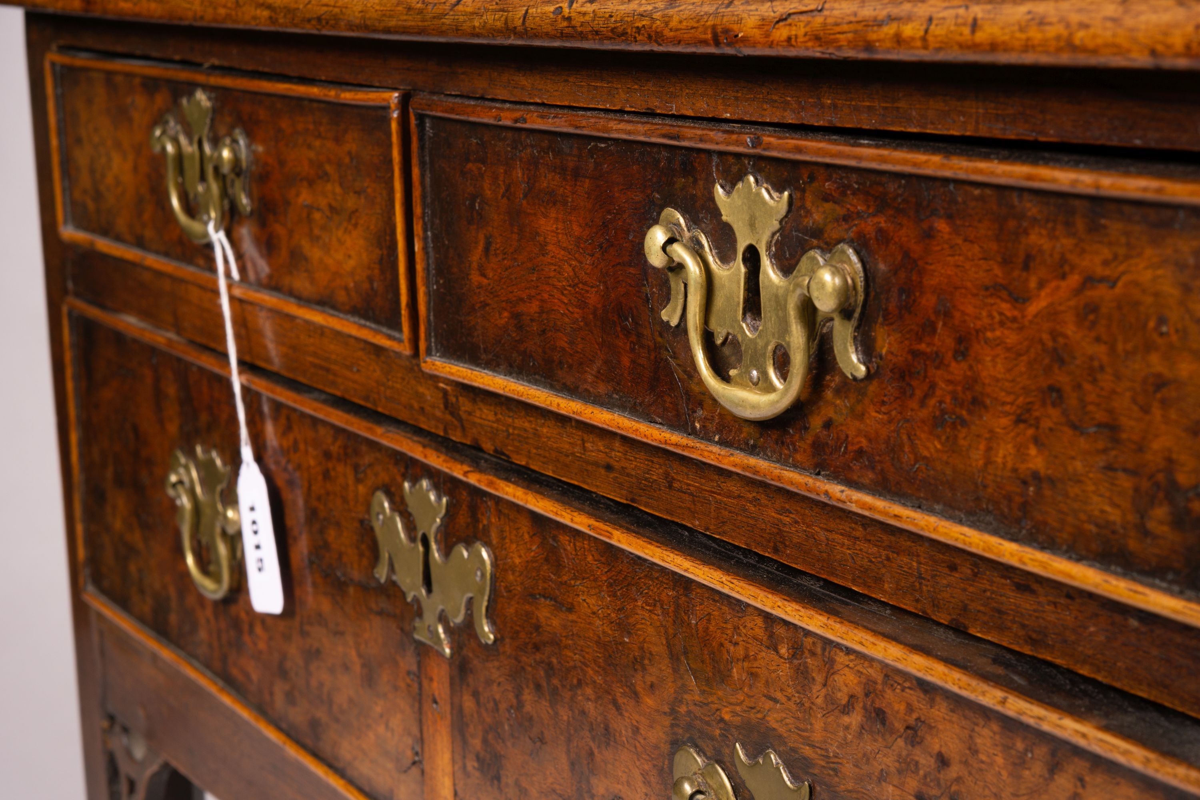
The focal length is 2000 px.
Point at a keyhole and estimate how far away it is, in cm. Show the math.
Pixel: (751, 289)
Edge pixels: (751, 245), (753, 333)
Span in pixels = sqrt((753 - 751)^2 + (333 - 245)^2) = 88 px
Physical span: about 2.6 cm
Distance from the camera = focal length * physical span / span in pixels = 2000 * 2.6 / 88 = 59.1 cm
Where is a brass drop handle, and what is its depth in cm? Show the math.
Pixel: (771, 310)
Edge pixels: (672, 209), (850, 377)
Span in pixels = sqrt((850 - 672)^2 + (377 - 209)^2) = 245 px
Physical span: about 7.1 cm
Distance from the camera = focal length * physical span / span in pixels = 2000 * 7.1 / 245 = 58.0 cm
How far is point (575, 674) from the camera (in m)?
0.68
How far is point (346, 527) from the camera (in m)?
0.78
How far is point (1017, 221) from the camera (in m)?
0.52
